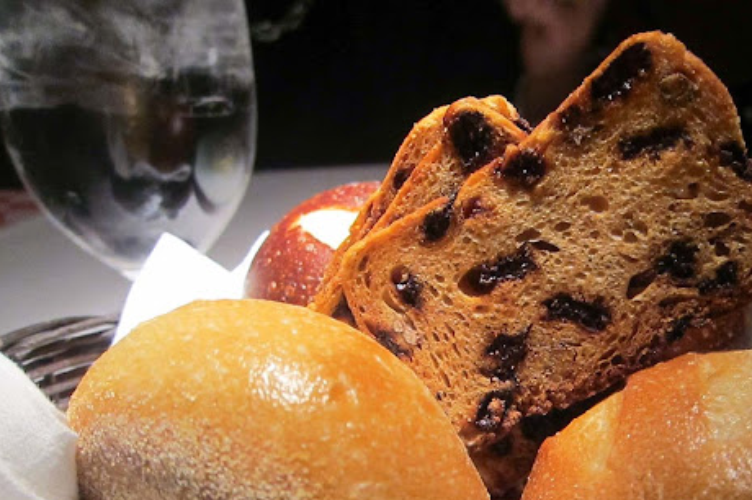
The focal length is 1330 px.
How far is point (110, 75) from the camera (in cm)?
39.5
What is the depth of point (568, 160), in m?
0.298
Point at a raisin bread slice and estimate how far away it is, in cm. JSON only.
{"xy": [581, 244], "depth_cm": 30.4}
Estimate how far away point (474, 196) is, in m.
0.303
